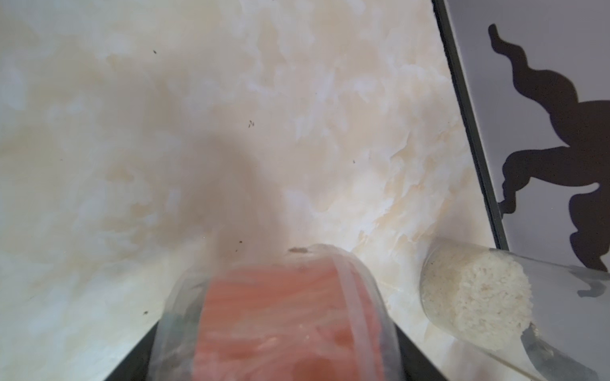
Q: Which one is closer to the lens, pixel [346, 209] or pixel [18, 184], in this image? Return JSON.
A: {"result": "pixel [18, 184]"}
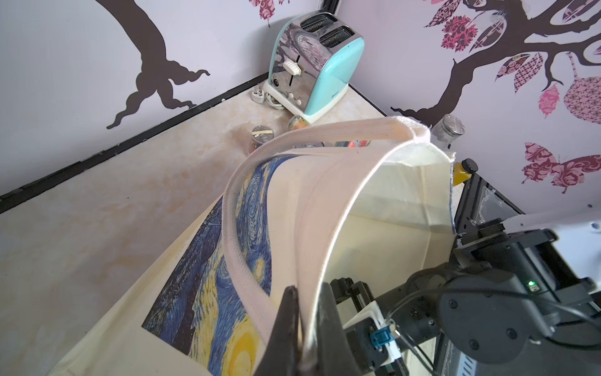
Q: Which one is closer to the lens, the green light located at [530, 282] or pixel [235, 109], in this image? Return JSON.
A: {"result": "green light located at [530, 282]"}
